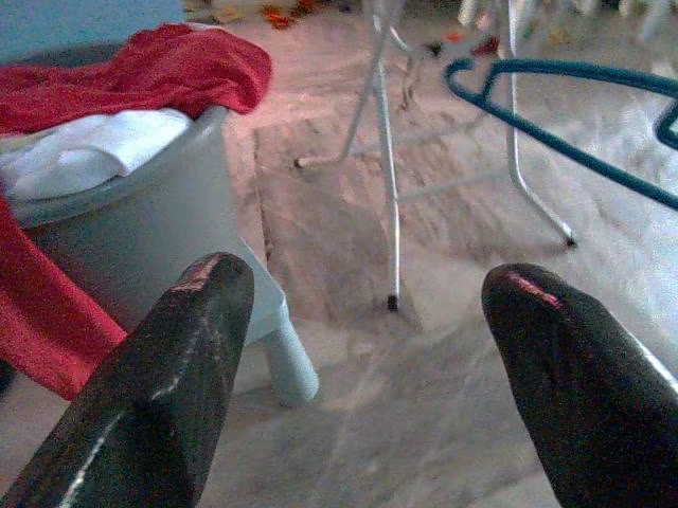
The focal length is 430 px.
The depth of the point at <425, 171> is 125.0 cm.
From the lens, the point at <106, 198> is about 29.7 cm away.
Measured point to point, the point at <281, 149> and the point at <336, 203> are 31.7 cm apart.
The point at <69, 363> and the point at <424, 207> sit about 92.9 cm from each other.
By my estimate, the point at <336, 203> is 116.2 cm from the camera.
